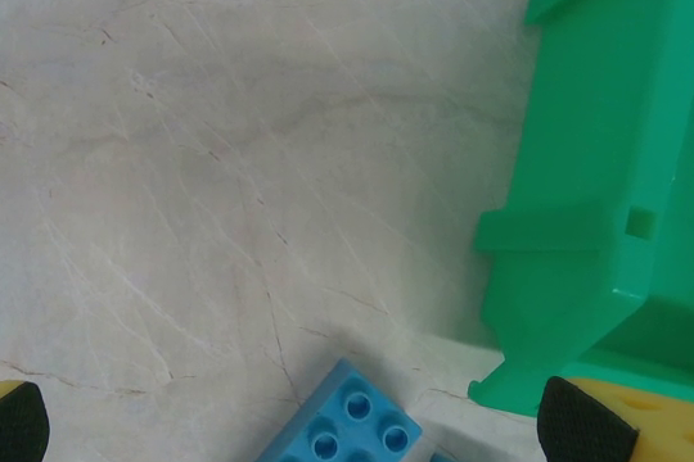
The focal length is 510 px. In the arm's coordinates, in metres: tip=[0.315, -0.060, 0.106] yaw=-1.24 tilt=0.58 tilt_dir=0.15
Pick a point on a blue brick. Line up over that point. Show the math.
Blue brick: at (328, 452)
Where the gripper would land: (262, 343)
Offset right in the picture ≈ 0.020 m
Offset up in the picture ≈ -0.031 m
Picture right, in the arm's axes = (cos(yaw), sin(yaw)) = (cos(-1.24), sin(-1.24)) = (0.325, -0.946)
Picture up, in the arm's axes = (-sin(yaw), cos(yaw)) = (0.946, 0.325)
Move = offset right × picture right + offset up × picture up = 0.020 × (0.325, -0.946) + (-0.031) × (0.946, 0.325) = (-0.023, -0.029) m
Goal = tip + move = (0.315, -0.060) + (-0.023, -0.029) = (0.292, -0.089) m
Length of the move = √((-0.023)² + (-0.029)²) = 0.037 m
Lined up before the move (within 0.02 m)? 0.037 ≥ 0.02, so no
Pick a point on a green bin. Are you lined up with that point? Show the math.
Green bin: at (604, 163)
Where the gripper would land: (262, 343)
Offset right in the picture ≈ 0.087 m
Offset up in the picture ≈ 0.053 m
Picture right, in the arm's axes = (cos(yaw), sin(yaw)) = (cos(-1.24), sin(-1.24)) = (0.325, -0.946)
Picture up, in the arm's axes = (-sin(yaw), cos(yaw)) = (0.946, 0.325)
Move = offset right × picture right + offset up × picture up = 0.087 × (0.325, -0.946) + 0.053 × (0.946, 0.325) = (0.078, -0.065) m
Goal = tip + move = (0.315, -0.060) + (0.078, -0.065) = (0.393, -0.125) m
Length of the move = √(0.078² + (-0.065)²) = 0.102 m
Lined up (within 0.02 m)? 0.102 ≥ 0.02, so no
